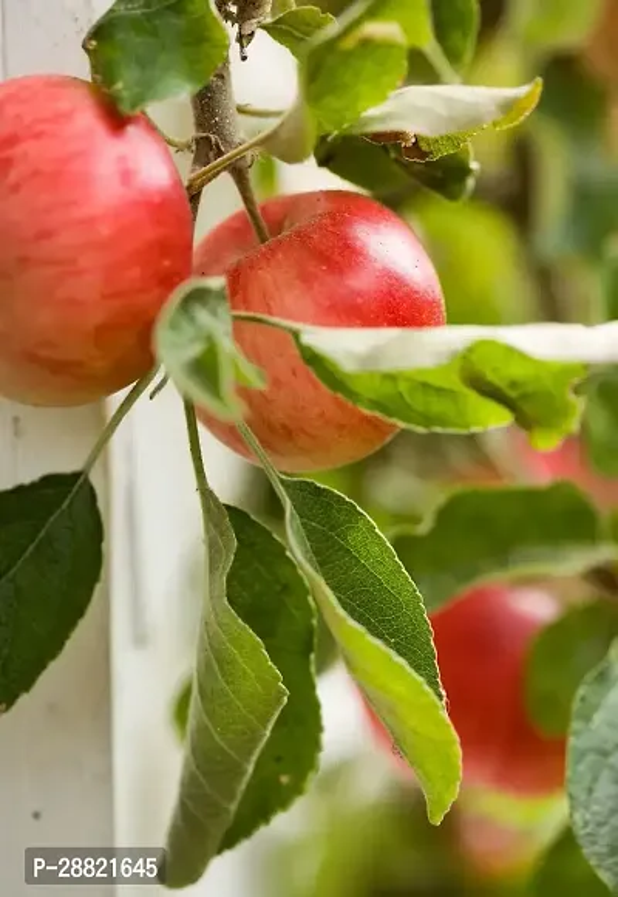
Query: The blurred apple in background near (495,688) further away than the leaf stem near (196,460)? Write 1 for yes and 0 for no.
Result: 1
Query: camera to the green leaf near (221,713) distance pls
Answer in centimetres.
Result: 40.5
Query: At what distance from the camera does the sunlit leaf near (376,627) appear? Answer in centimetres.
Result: 39.8
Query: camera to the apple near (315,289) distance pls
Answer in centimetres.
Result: 40.1
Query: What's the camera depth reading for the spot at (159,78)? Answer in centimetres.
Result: 38.6
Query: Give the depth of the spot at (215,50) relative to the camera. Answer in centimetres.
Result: 39.0
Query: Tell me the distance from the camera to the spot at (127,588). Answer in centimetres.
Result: 53.2
